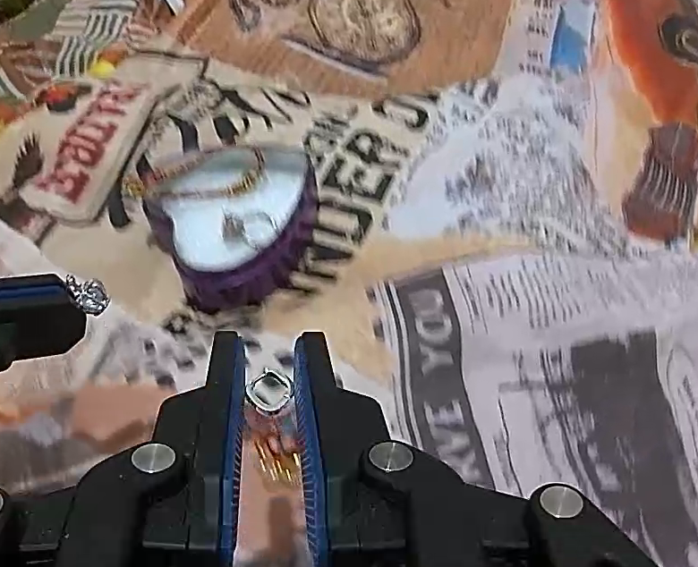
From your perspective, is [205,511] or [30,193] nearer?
[205,511]

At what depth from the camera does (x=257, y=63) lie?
0.527 metres

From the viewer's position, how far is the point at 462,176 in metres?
0.343

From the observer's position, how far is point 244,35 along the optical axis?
1.750ft

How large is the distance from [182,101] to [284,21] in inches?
8.12

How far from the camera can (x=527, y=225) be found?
0.284 m

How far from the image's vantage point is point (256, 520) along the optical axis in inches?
6.94

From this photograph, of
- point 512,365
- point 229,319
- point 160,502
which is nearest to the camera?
point 160,502

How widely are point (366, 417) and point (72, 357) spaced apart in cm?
21.2

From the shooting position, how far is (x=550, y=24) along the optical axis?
624mm

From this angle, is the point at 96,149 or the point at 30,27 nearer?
the point at 96,149

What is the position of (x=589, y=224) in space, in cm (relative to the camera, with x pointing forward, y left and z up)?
(30.4, -14.3, 3.1)

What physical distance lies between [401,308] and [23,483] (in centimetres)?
17.2

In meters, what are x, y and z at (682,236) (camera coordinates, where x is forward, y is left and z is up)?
(0.324, -0.227, 0.024)

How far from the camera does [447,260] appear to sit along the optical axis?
0.269m

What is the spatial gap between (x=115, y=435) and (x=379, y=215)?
0.195 metres

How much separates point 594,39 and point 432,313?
54.1 cm

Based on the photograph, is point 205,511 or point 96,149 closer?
point 205,511

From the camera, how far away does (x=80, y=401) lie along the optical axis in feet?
0.678

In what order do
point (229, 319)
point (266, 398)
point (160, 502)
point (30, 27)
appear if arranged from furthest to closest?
point (30, 27), point (229, 319), point (266, 398), point (160, 502)

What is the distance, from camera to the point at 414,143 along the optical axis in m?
0.370

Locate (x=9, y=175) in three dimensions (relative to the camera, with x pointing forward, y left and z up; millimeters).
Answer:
(348, 250, 76)

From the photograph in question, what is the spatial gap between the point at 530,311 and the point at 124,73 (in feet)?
1.537
